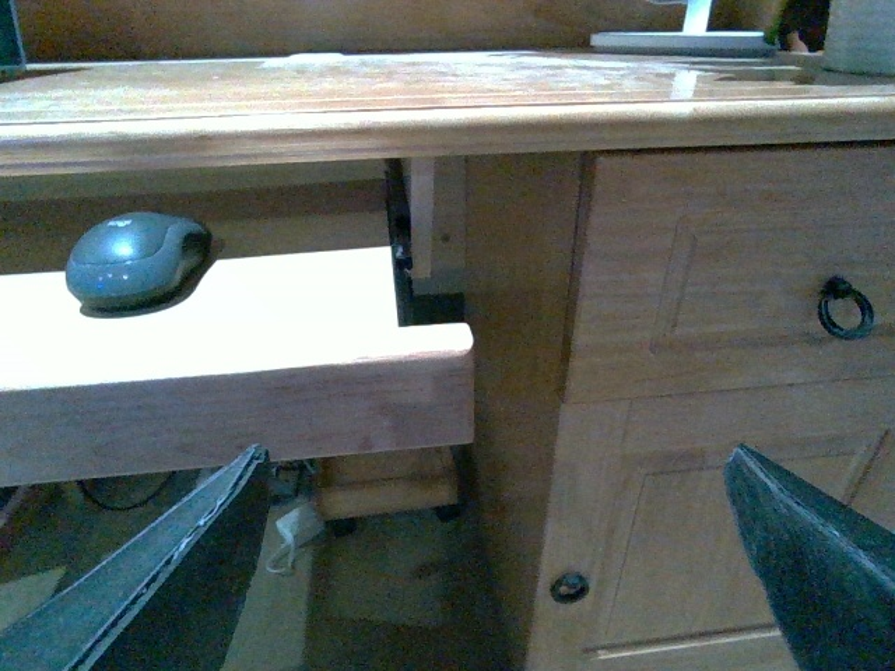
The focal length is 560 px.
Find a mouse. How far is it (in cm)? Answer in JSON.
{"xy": [133, 260], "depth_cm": 26.2}
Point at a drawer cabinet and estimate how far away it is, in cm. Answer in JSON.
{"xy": [713, 280], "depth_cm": 39.1}
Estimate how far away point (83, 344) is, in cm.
23.4
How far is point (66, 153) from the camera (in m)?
0.287
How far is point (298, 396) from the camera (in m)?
0.213
